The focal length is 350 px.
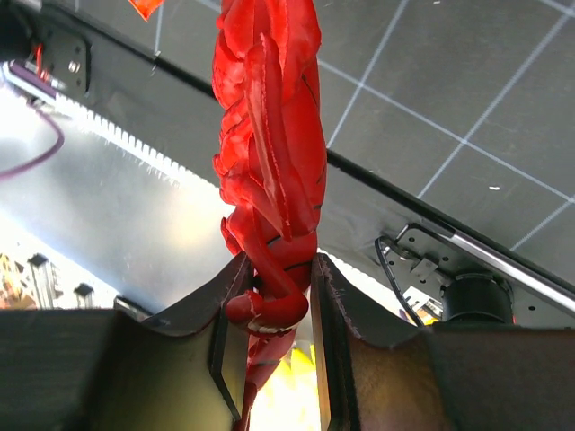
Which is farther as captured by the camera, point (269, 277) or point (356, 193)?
point (356, 193)

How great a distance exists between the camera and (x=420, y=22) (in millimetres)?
276

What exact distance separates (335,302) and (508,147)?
0.287m

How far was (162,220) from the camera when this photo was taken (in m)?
0.515

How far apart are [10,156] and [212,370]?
0.695m

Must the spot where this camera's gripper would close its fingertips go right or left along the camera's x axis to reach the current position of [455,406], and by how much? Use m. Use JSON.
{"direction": "right", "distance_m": 0.017}

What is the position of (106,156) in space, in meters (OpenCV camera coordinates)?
(-0.256, -0.082, 0.490)

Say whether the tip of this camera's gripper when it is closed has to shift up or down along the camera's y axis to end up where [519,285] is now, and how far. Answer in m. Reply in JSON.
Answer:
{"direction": "down", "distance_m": 0.054}

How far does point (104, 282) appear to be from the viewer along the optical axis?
2.233 ft

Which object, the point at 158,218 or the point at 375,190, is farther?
the point at 158,218

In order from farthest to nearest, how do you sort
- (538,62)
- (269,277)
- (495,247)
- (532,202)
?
(495,247) → (532,202) → (538,62) → (269,277)

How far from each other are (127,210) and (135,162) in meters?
0.099

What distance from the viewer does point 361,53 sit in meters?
0.303

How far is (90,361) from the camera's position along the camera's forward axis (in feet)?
0.102

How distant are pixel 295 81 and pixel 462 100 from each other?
23.7cm

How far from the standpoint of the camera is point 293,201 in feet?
0.380

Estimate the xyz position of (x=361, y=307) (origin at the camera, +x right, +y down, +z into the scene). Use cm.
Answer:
(1.8, 2.2, 8.5)

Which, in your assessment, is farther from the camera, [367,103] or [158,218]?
[158,218]

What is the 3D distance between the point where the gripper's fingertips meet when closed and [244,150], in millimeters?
49

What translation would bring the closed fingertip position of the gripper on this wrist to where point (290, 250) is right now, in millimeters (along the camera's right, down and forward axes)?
(3, -5, -21)

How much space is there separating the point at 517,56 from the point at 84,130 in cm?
50.3

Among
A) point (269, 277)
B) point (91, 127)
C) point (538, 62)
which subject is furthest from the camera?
point (91, 127)

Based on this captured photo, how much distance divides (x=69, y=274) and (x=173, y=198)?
0.403 meters

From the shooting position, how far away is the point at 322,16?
29.9 centimetres

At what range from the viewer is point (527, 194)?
31.3cm

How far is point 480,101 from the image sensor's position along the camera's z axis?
0.949ft

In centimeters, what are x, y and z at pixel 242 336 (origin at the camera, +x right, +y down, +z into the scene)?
(-1.3, 3.4, 9.9)
